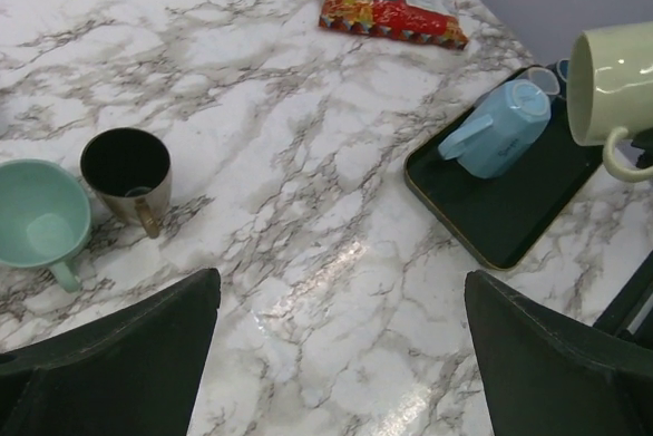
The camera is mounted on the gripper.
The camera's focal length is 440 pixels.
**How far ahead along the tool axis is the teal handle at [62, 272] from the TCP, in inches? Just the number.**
4.3

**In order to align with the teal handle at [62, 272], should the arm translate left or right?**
left

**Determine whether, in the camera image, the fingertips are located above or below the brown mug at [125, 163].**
Below

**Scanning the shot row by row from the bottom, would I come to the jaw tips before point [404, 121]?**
Yes

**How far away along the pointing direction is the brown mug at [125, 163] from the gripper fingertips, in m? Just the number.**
0.214

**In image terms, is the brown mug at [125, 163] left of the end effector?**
Yes

